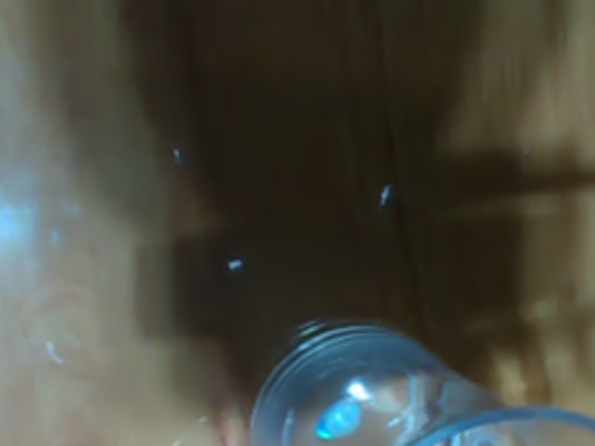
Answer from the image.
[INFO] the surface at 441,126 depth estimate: 14.5 inches.
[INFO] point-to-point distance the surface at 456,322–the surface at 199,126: 4.3 inches.
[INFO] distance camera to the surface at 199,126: 13.8 inches.
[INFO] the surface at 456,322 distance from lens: 14.9 inches.
